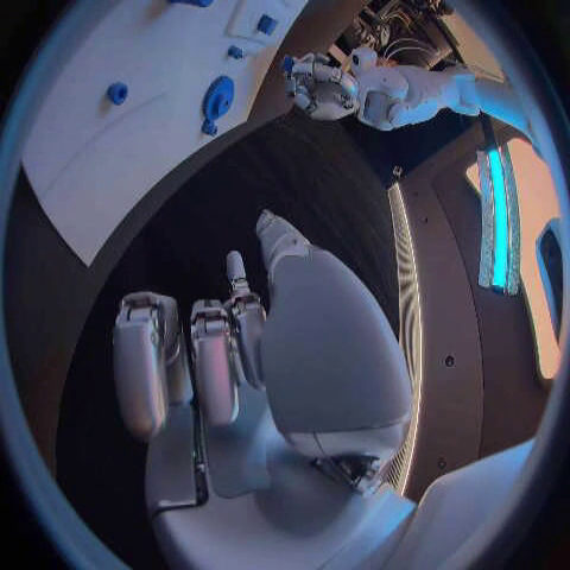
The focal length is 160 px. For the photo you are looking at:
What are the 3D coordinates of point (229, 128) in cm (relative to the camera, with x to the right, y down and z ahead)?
(-10.9, -26.6, 26.7)

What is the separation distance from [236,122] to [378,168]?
2889 millimetres

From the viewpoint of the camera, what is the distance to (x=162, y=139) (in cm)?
13.3

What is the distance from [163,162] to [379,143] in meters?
3.080

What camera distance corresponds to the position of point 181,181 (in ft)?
0.810

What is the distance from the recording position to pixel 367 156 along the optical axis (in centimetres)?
210.1

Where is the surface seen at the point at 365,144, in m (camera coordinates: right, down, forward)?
(1.372, -1.845, 2.011)

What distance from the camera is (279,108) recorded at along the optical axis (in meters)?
0.456

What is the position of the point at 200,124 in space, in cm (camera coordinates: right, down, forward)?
(-12.5, -20.0, 18.0)

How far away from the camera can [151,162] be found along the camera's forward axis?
0.139 metres

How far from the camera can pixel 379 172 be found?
2186 mm

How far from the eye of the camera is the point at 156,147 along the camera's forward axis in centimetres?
13.2

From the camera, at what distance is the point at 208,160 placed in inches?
11.91

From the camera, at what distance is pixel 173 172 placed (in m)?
0.215
